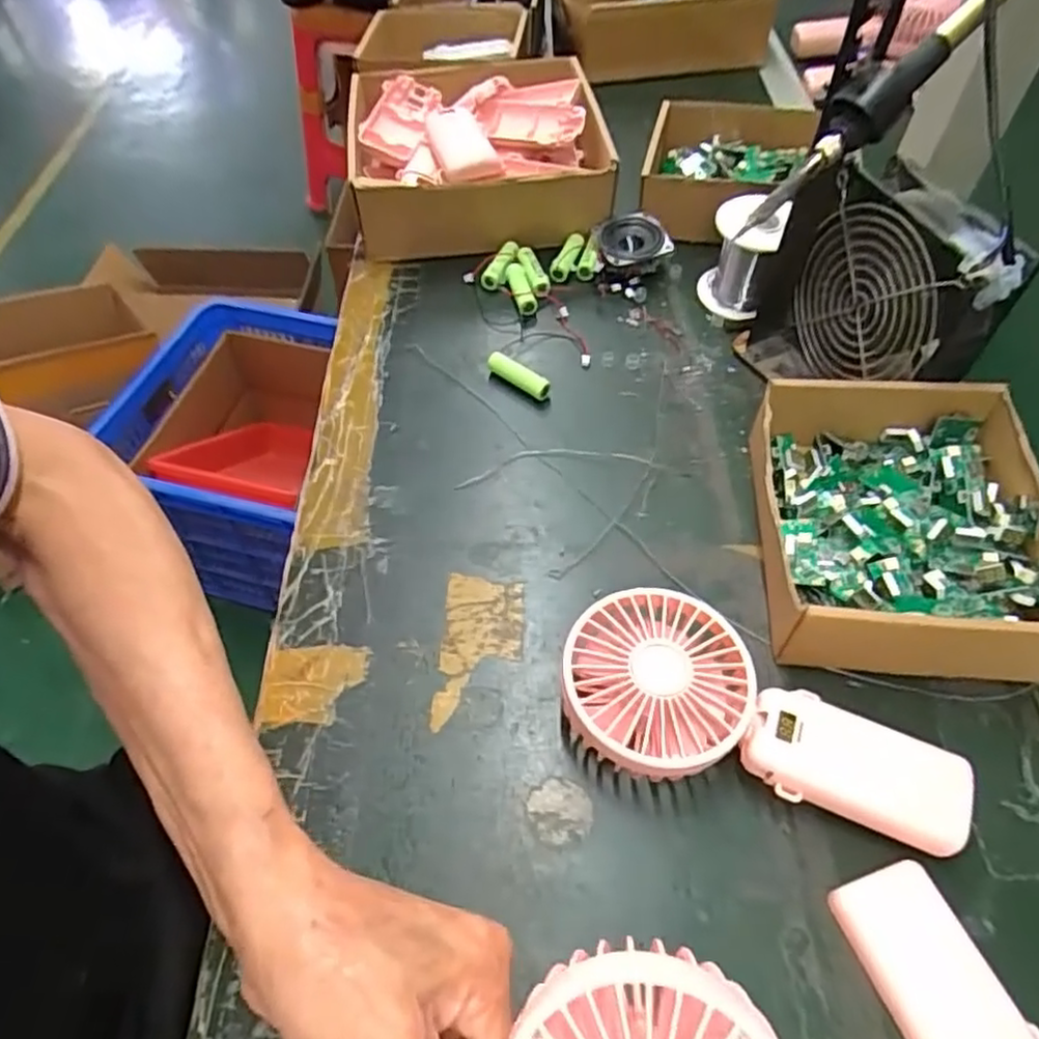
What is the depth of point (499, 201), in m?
0.60
